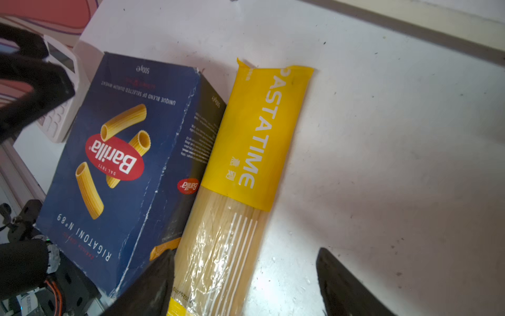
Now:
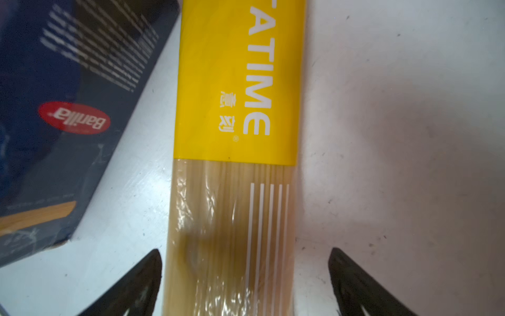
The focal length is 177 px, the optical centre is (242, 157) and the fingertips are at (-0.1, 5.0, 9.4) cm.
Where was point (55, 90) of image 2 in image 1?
[183, 174]
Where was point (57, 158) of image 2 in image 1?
[180, 209]
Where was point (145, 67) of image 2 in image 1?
[212, 147]
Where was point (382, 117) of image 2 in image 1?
[374, 151]
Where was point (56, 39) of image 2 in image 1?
[185, 150]
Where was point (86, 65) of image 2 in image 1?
[194, 158]
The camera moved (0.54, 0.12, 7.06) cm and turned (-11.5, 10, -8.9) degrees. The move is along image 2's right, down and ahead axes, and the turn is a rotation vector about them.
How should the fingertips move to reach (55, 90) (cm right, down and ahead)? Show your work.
In image 1: (183, 174)
Lens distortion: small
Without the rotation = (183, 174) rotated by (11.5, -10, 8.9) degrees = (146, 126)
Disparity in x = 146 − 55 = 91 px
Pixels from centre = 146 − 242 = -96 px
Depth = (focal length × move right − pixels from centre × move ahead) ÷ disparity = (177 × 0.54 − (-96) × 7.06) ÷ 91 = (95.58 − (-677.76)) ÷ 91 = 773.34 ÷ 91 = 8.5 cm
Right of the camera ≈ -9.0 cm
Down from the camera ≈ -3.0 cm
Offset = (right, down, depth) − fingertips = (-9.0, -3.0, 8.5) − (-0.1, 5.0, 9.4) = (-8.9, -8.0, -0.9) cm
Would closing now pinch that exact spot? no
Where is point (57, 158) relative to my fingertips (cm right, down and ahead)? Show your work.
In image 1: (180, 209)
Lens distortion: small
Without the rotation = (180, 209) rotated by (11.5, -10, 8.9) degrees = (140, 162)
Disparity in x = 140 − 57 = 83 px
Pixels from centre = 140 − 242 = -102 px
Depth = (focal length × move right − pixels from centre × move ahead) ÷ disparity = (177 × 0.54 − (-102) × 7.06) ÷ 83 = (95.58 − (-720.12)) ÷ 83 = 815.7 ÷ 83 = 9.8 cm
Right of the camera = (x − centre x) × depth ÷ focal length = (57 − 242) × 9.8 ÷ 177 = -10.2 cm
Down from the camera = (y − centre y) × depth ÷ focal length = (158 − 157) × 9.8 ÷ 177 = 0.1 cm
Offset = (right, down, depth) − fingertips = (-10.2, 0.1, 9.8) − (-0.1, 5.0, 9.4) = (-10.1, -4.9, 0.4) cm
Would closing now pinch that exact spot? no
